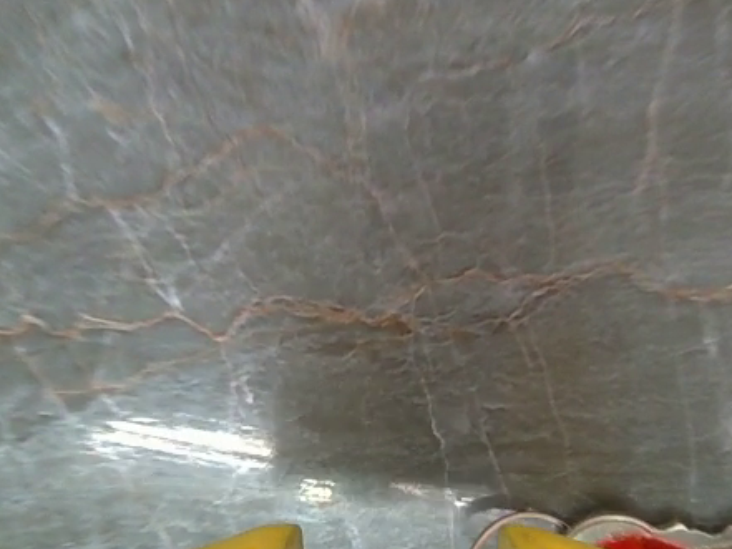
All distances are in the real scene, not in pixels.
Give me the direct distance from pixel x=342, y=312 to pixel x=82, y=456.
around 0.055 metres
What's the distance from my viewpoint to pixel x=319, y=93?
around 0.095 metres
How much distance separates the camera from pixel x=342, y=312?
around 0.101 metres
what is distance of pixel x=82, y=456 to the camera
around 0.114 metres
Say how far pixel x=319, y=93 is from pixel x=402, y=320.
around 0.036 metres
